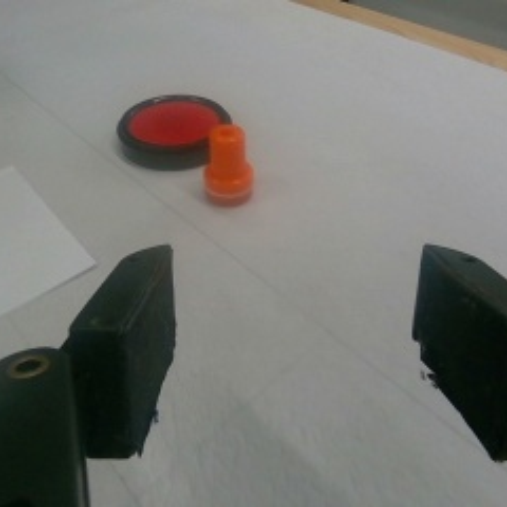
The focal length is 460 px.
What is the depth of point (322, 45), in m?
0.399
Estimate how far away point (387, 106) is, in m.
0.319
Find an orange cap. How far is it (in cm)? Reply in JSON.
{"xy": [229, 170], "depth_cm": 23.0}
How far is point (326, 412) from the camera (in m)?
0.162
